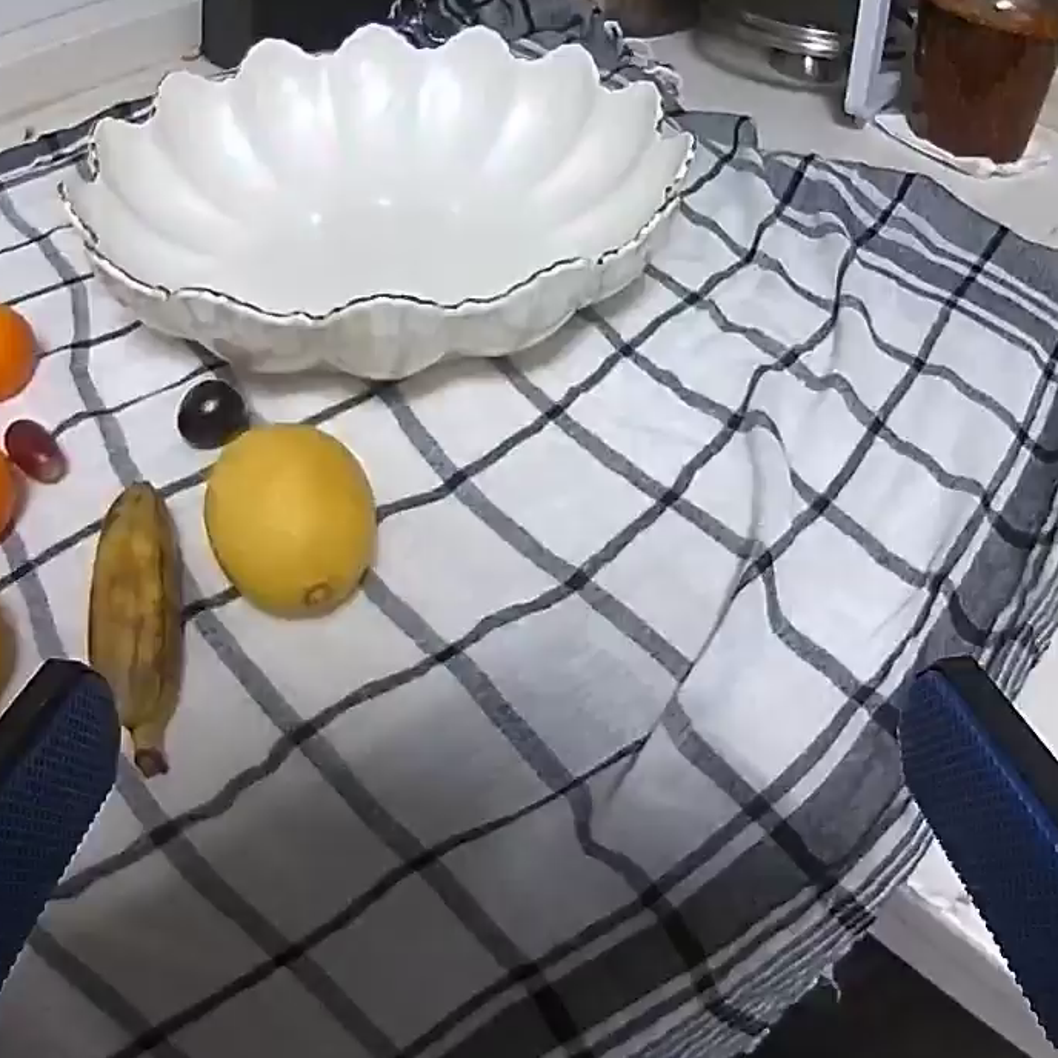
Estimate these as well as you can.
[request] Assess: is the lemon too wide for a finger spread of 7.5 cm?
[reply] No.
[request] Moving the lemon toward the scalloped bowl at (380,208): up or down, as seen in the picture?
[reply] Up.
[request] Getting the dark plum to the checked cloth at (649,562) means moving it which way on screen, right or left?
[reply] Right.
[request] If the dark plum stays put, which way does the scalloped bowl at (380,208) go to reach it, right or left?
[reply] Left.
